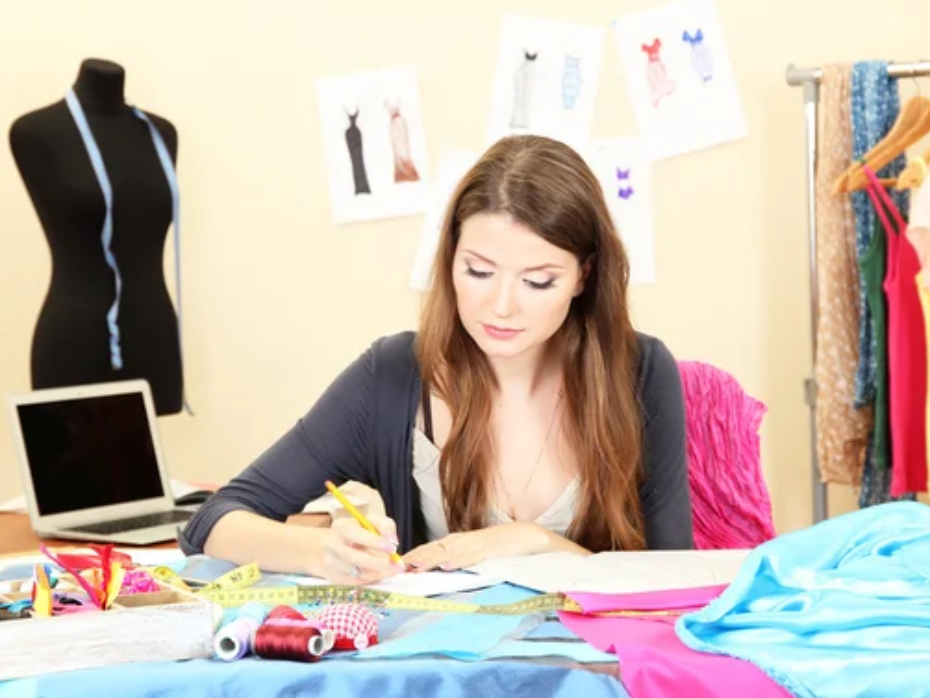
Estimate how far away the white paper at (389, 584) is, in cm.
183.4
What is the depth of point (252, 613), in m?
1.573
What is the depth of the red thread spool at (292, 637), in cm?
148.0
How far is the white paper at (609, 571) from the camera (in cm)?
186.7
